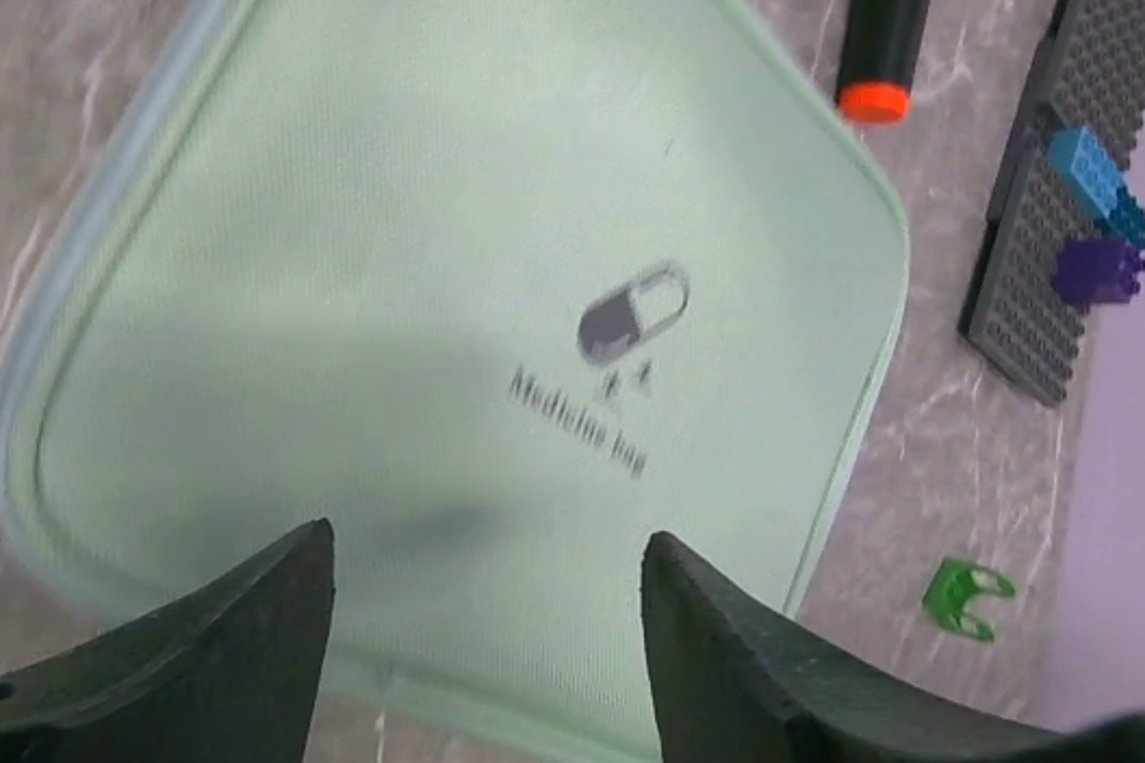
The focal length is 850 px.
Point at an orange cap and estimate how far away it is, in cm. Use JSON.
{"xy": [877, 100], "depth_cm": 41.1}
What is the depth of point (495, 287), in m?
0.22
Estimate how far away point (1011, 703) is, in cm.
65.0
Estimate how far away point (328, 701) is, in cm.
30.6
